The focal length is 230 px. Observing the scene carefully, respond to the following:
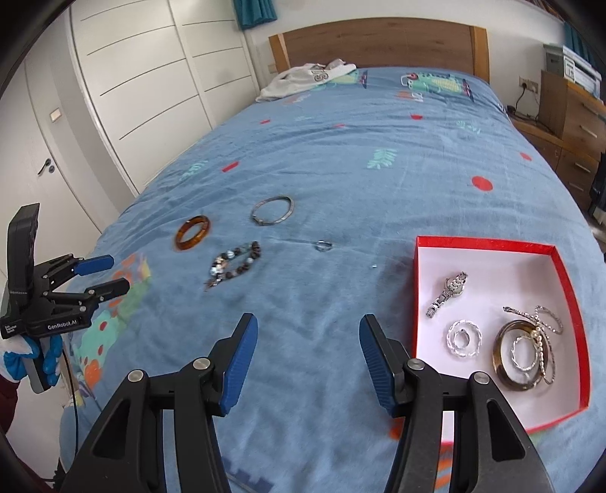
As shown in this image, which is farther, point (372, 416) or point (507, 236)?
point (507, 236)

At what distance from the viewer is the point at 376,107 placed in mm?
676

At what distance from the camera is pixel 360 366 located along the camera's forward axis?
189 millimetres

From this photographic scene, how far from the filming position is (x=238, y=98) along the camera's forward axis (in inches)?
57.87

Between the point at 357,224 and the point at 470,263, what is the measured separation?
15.6cm

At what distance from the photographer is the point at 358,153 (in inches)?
17.55

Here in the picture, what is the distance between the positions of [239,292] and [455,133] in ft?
2.118

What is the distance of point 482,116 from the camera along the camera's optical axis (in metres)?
0.580

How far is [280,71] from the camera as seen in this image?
4.654 feet

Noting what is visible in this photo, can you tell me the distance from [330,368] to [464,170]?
1.370ft

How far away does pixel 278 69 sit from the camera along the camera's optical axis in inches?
55.44

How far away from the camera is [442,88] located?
0.773 meters

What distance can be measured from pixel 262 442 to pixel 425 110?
92.8 centimetres

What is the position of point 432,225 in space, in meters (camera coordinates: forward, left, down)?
(0.277, -0.165, -0.044)

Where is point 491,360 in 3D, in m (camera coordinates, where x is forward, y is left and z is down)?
(0.157, -0.176, 0.098)

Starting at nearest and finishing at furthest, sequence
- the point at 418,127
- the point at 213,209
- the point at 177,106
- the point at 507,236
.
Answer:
1. the point at 507,236
2. the point at 213,209
3. the point at 418,127
4. the point at 177,106

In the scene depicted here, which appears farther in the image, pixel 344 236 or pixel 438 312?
pixel 344 236
